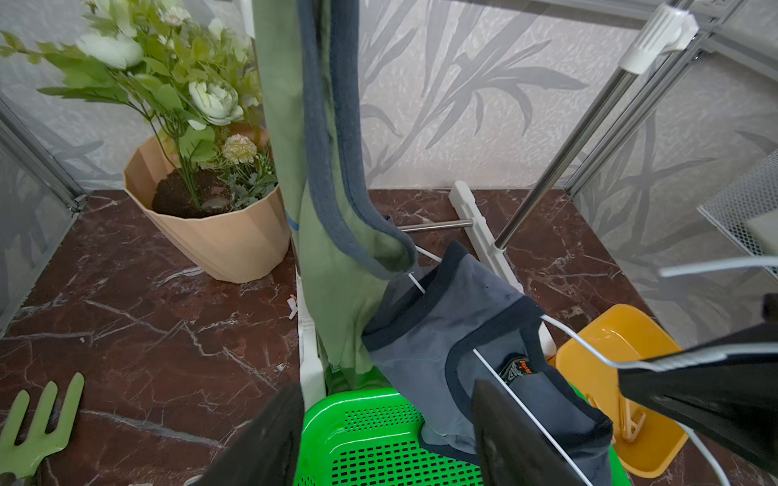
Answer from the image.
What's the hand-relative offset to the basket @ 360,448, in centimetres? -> left by 3, down by 30, forward by 14
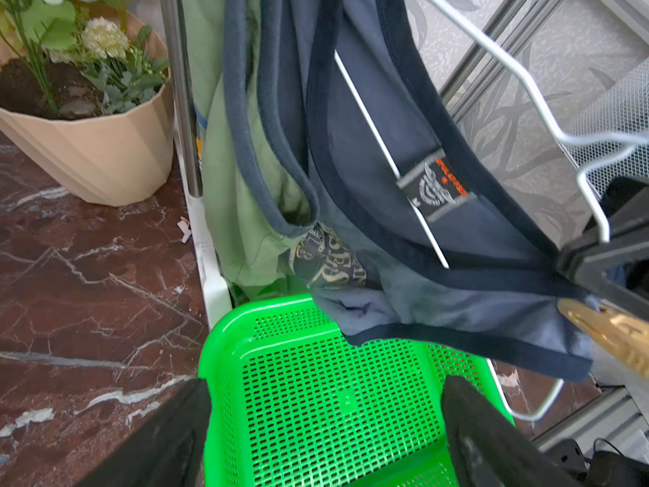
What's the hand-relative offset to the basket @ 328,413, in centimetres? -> right by 0, down by 30, forward by 18
